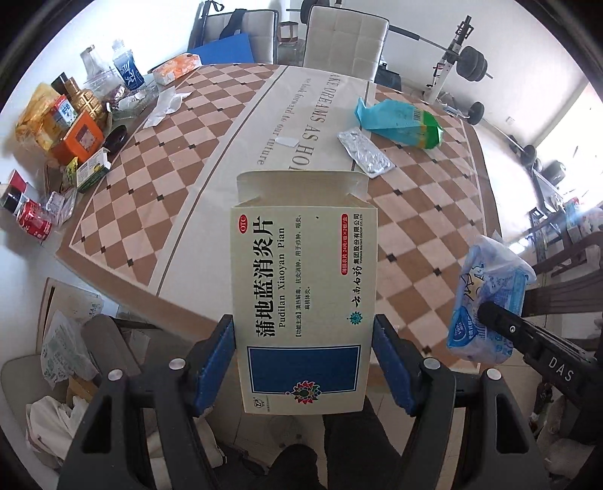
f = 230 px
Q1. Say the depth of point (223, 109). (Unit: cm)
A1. About 40.2cm.

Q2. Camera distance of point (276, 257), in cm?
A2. About 10.3cm.

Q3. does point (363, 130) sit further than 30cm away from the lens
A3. Yes.

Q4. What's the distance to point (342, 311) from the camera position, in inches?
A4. About 4.1in.

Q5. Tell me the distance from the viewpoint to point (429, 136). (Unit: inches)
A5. About 14.3in.

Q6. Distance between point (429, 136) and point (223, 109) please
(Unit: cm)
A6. About 42.5cm.

